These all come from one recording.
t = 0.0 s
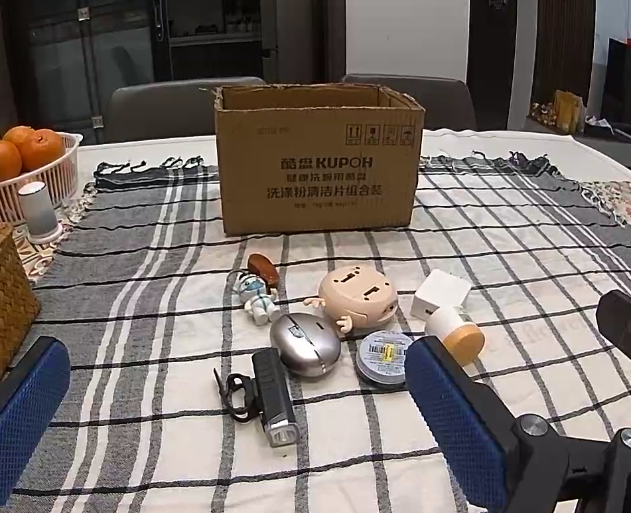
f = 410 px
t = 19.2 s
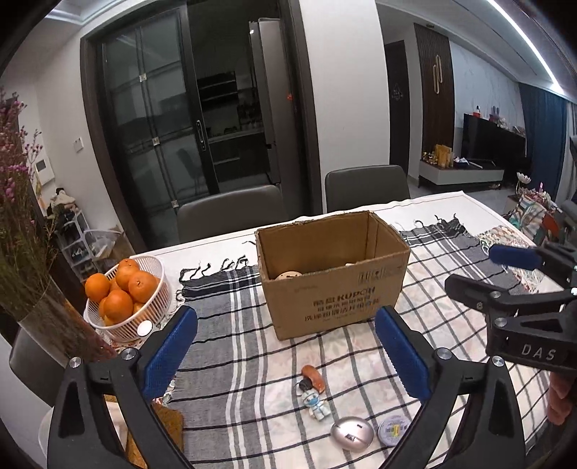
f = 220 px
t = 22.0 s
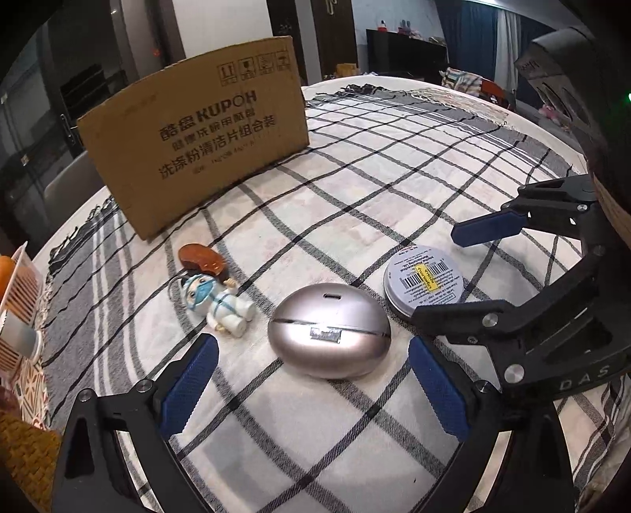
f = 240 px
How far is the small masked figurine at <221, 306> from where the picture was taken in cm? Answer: 13.6 centimetres
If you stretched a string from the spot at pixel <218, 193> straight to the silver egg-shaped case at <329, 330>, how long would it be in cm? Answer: 21.0 centimetres
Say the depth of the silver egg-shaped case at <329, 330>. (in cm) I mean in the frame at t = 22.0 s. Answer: 10.7 centimetres
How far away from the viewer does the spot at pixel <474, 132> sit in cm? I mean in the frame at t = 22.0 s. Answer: 31.0 centimetres
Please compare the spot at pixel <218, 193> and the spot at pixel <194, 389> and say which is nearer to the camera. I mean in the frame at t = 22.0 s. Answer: the spot at pixel <194, 389>
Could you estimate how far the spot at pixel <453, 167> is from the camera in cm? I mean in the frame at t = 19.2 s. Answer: 208.2 centimetres
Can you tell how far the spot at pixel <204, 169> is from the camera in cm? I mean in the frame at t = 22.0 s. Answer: 21.0 centimetres
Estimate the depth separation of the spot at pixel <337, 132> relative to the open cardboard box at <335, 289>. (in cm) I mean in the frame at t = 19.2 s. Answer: 102.9 centimetres
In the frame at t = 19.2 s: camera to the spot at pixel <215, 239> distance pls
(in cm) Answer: 68.3 centimetres
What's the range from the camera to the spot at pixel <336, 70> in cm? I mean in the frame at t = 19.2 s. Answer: 108.4 centimetres
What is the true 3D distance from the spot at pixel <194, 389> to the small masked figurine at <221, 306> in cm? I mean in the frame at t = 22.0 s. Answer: 5.9 centimetres
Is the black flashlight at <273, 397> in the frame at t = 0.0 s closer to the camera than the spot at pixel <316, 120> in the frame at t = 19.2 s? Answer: yes
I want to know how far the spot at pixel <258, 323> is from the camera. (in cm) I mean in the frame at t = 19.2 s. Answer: 41.1 centimetres
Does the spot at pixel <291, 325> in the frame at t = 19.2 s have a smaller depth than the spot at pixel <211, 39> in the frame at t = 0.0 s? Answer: yes
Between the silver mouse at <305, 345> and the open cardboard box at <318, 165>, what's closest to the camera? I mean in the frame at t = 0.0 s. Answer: the silver mouse
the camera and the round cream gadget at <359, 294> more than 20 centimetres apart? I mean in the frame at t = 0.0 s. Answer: yes
